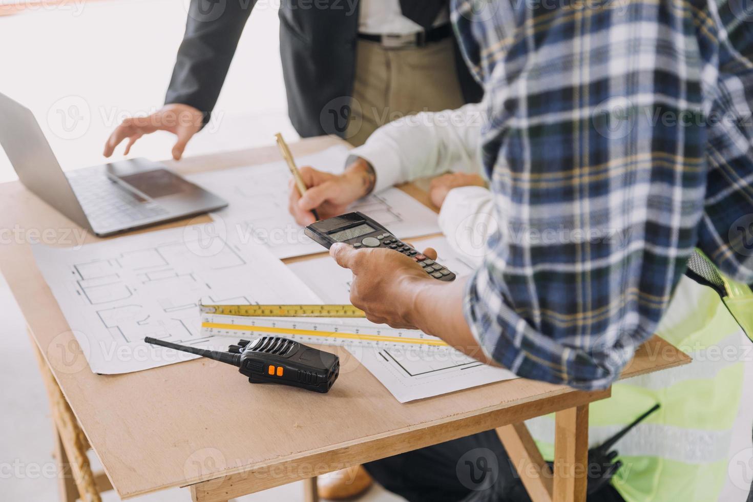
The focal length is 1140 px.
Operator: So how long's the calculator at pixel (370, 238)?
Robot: Approximately 0.17m.
